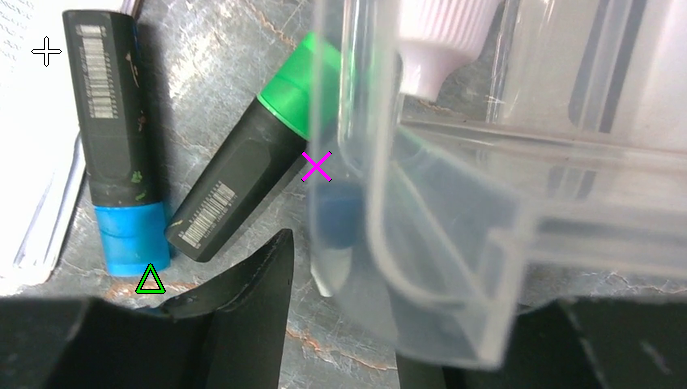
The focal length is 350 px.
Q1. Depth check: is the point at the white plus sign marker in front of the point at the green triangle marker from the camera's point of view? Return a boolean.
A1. true

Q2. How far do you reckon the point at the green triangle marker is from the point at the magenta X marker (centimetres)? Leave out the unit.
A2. 9.8

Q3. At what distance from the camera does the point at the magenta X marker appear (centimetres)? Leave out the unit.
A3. 15.2

